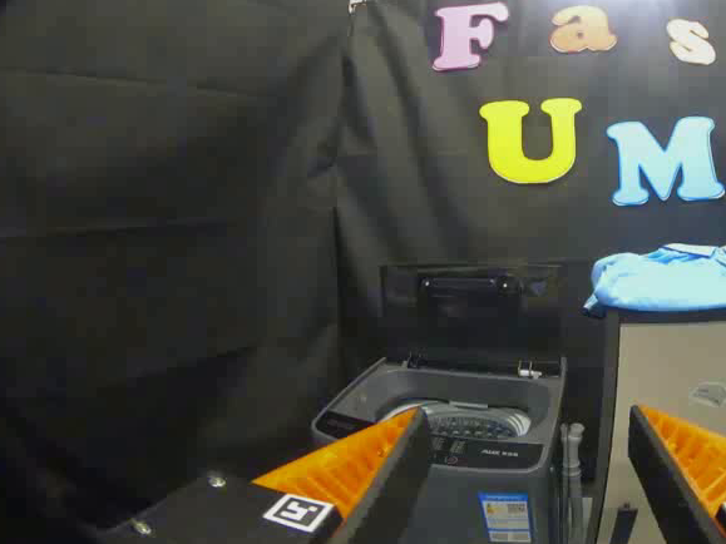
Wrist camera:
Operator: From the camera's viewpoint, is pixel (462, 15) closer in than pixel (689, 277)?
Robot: no
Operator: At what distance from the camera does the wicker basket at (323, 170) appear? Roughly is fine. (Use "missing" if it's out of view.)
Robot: missing
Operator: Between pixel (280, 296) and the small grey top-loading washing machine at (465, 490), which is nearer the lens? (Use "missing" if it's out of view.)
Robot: the small grey top-loading washing machine at (465, 490)
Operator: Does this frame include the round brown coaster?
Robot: no
